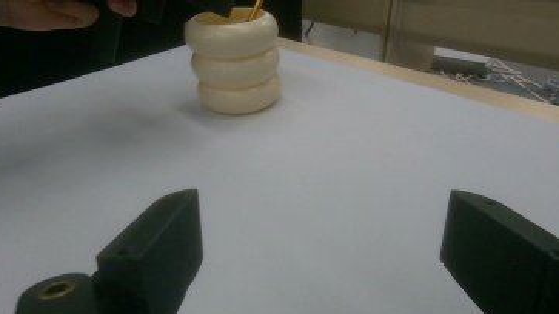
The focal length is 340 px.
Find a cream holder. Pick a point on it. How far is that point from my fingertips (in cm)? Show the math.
Where the fingertips would meet: at (316, 210), depth ≈ 11.2 cm
Cream holder: at (234, 59), depth ≈ 34.6 cm
Ahead = object depth − fingertip depth = 34.6 − 11.2 = 23.4 cm
Right of the fingertips ≈ -6.6 cm
Down from the fingertips ≈ -13.9 cm
Total distance = √(ahead² + right² + down²) = √(23.4² + (-6.6)² + (-13.9)²) = 28.0 cm
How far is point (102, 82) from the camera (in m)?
0.485
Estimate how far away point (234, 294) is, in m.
0.209
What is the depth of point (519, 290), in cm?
7.5
